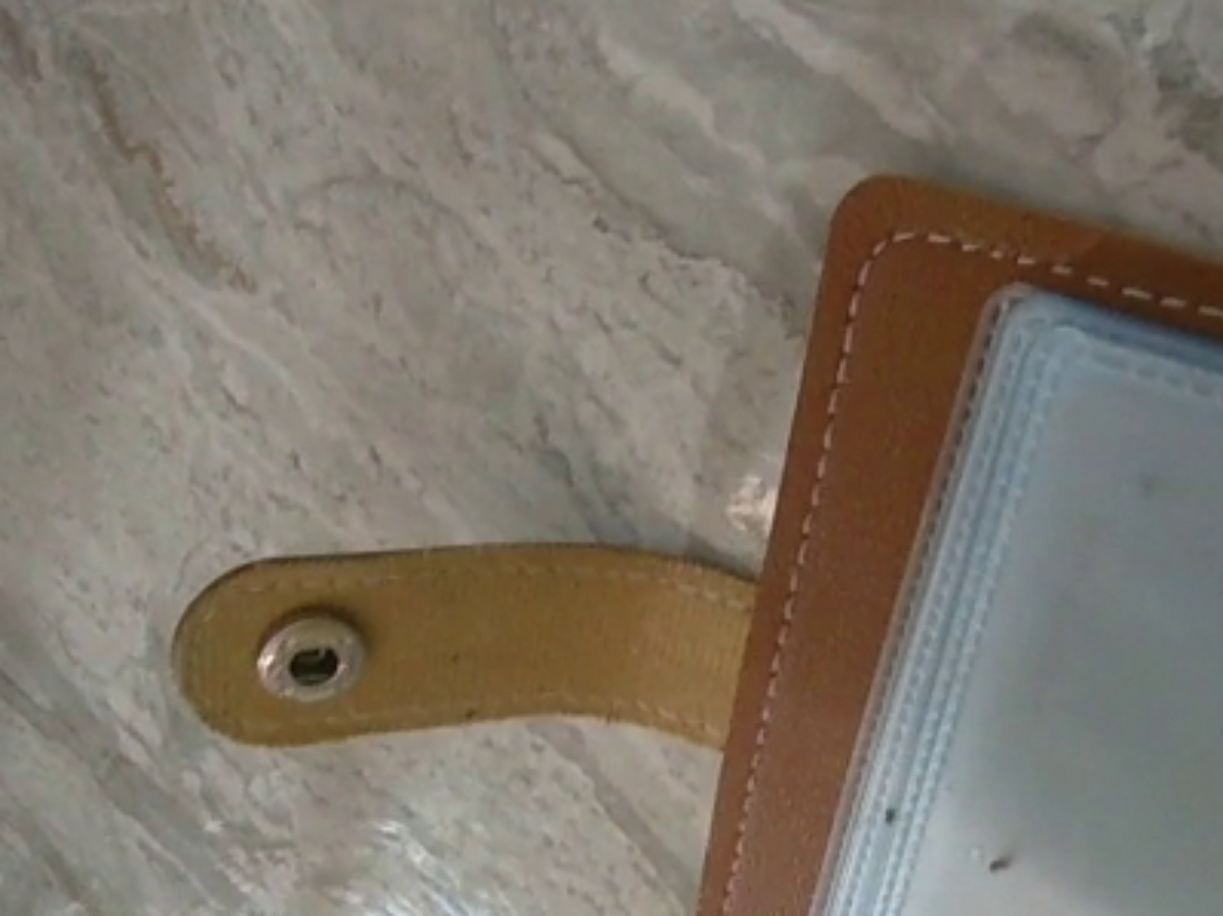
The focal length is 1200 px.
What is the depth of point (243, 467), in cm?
15.4
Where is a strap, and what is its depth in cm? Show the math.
Location: (323, 647)
Edge pixels: (464, 549), (464, 721)
Span in pixels = 721 - 549 = 172 px
Actual span ≈ 1.9 cm
Depth = focal length × actual span / span in pixels = 1200 × 1.9 / 172 = 13.3 cm
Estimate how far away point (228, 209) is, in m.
0.138
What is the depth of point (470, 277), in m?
0.125
